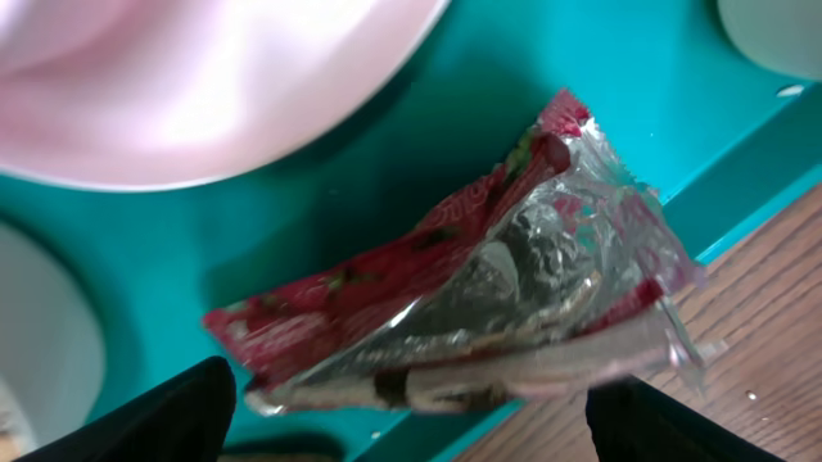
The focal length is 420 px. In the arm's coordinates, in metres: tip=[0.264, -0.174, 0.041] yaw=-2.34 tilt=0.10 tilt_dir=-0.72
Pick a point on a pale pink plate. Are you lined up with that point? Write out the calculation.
Pale pink plate: pixel (167, 91)
Where the gripper would land: (408, 379)
Offset right in the picture ≈ -0.065 m
Offset up in the picture ≈ 0.061 m
Picture right, in the arm's axes = (cos(yaw), sin(yaw)) = (cos(-2.34), sin(-2.34)) = (-0.696, -0.718)
Picture up, in the arm's axes = (-sin(yaw), cos(yaw)) = (0.718, -0.696)
Move = offset right × picture right + offset up × picture up = -0.065 × (-0.696, -0.718) + 0.061 × (0.718, -0.696) = (0.089, 0.004) m
Goal = tip + move = (0.264, -0.174) + (0.089, 0.004) = (0.353, -0.170) m
Length of the move = √(0.089² + 0.004²) = 0.089 m
Lined up (within 0.02 m)? 0.089 ≥ 0.02, so no
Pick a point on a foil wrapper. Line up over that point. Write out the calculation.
Foil wrapper: pixel (543, 258)
Where the gripper would land: (408, 379)
Offset right in the picture ≈ 0.029 m
Offset up in the picture ≈ 0.029 m
Picture right, in the arm's axes = (cos(yaw), sin(yaw)) = (cos(-2.34), sin(-2.34)) = (-0.696, -0.718)
Picture up, in the arm's axes = (-sin(yaw), cos(yaw)) = (0.718, -0.696)
Move = offset right × picture right + offset up × picture up = 0.029 × (-0.696, -0.718) + 0.029 × (0.718, -0.696) = (0.001, -0.041) m
Goal = tip + move = (0.264, -0.174) + (0.001, -0.041) = (0.265, -0.215) m
Length of the move = √(0.001² + (-0.041)²) = 0.041 m
Lined up already (within 0.02 m)? 0.041 ≥ 0.02, so no
